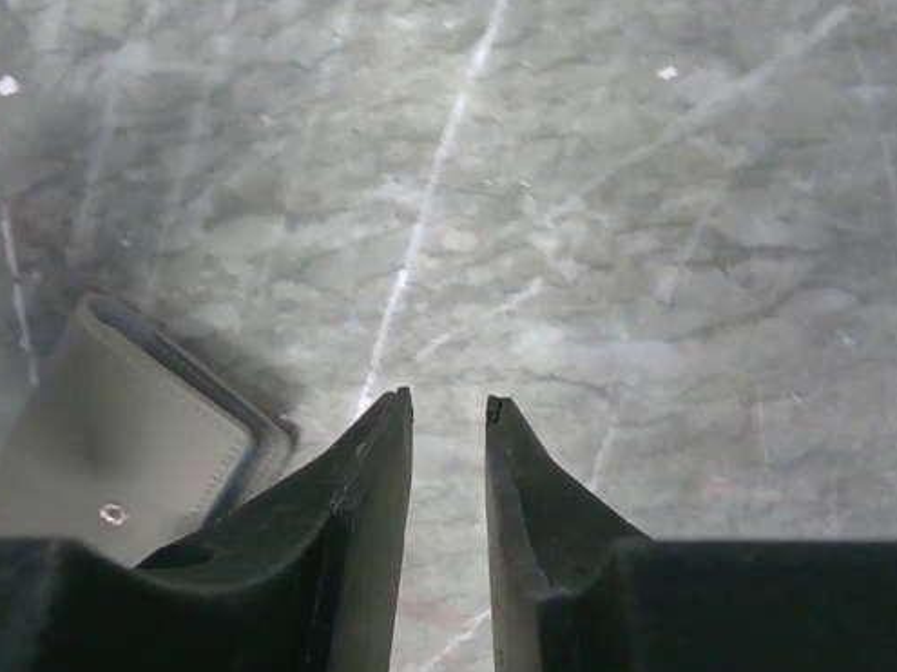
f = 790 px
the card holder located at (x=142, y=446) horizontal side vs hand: Left
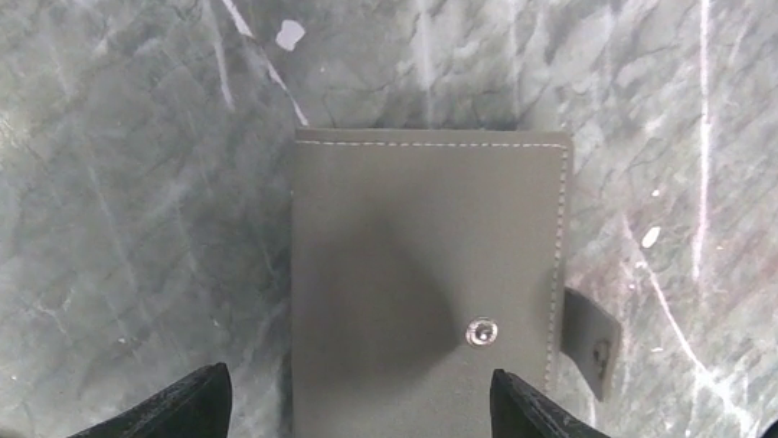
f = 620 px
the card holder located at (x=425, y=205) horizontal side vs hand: Right
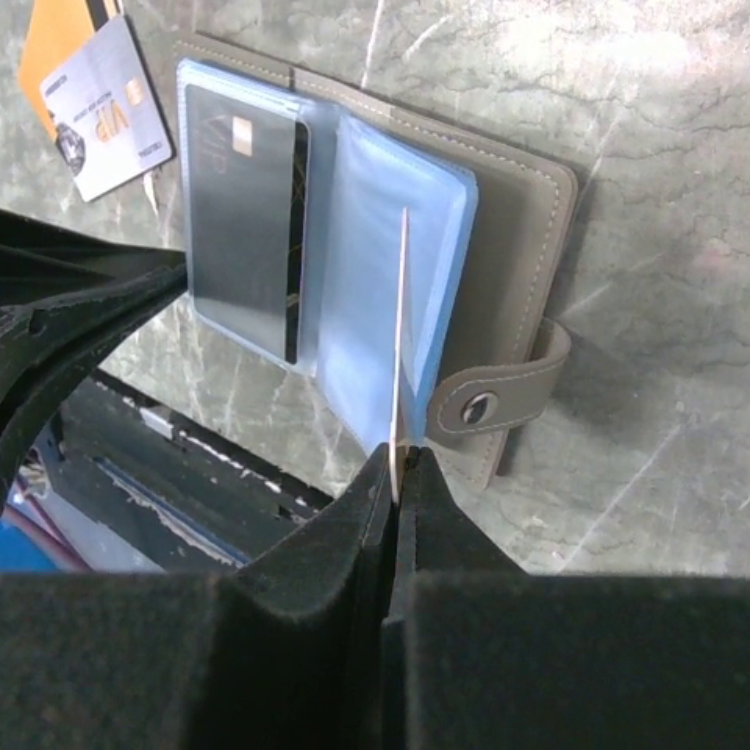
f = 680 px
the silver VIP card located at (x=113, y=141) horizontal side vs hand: Left
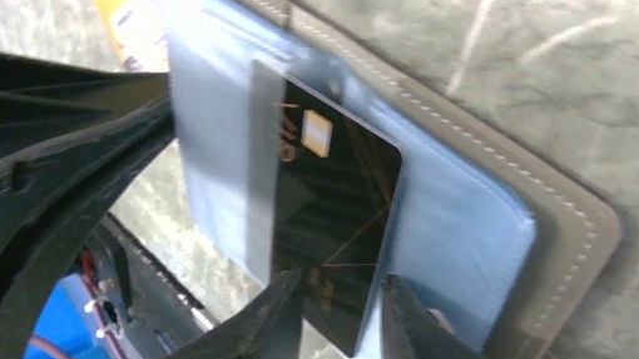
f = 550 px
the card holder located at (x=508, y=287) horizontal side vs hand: Right
